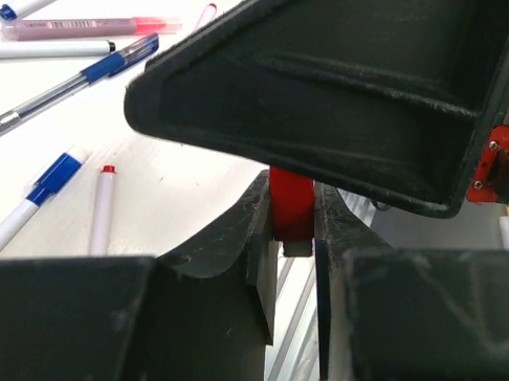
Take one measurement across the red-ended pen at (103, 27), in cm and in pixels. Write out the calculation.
Physical size: about 12.1 cm
Edges: (1, 31), (181, 24)
Apparent size = sqrt((181 - 1)^2 + (31 - 24)^2) = 180 px
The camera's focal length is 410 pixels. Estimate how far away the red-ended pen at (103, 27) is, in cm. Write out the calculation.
Distance from the camera = focal length * physical size / apparent size = 410 * 12.1 / 180 = 27.6 cm
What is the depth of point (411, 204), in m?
0.094
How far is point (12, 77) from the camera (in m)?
0.245
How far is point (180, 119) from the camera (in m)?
0.096
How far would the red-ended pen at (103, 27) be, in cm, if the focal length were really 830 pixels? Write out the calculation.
Distance from the camera = focal length * physical size / apparent size = 830 * 12.1 / 180 = 55.8 cm
